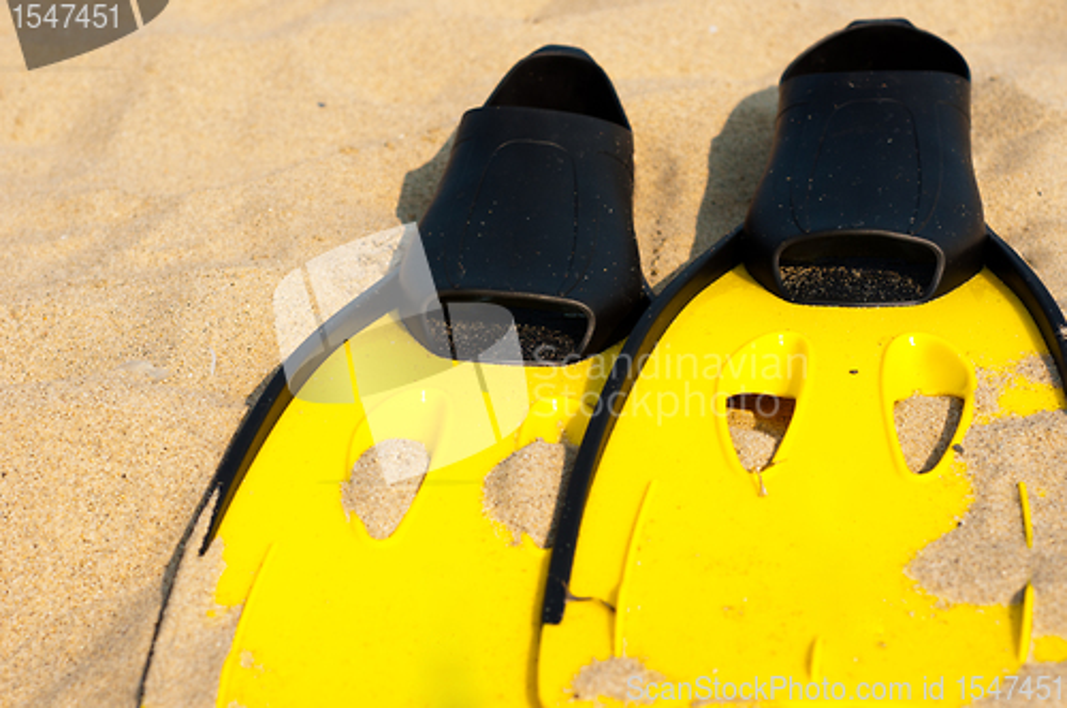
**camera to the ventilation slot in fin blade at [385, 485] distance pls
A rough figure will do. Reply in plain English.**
The ventilation slot in fin blade at [385, 485] sits 49 cm from the camera.

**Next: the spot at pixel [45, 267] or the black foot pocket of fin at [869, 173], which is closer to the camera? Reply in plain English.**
Comparing how far the spot at pixel [45, 267] and the black foot pocket of fin at [869, 173] are from the camera, the nearer is the black foot pocket of fin at [869, 173].

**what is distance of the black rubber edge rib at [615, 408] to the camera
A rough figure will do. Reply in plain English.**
As far as I can tell, the black rubber edge rib at [615, 408] is 50 cm from the camera.

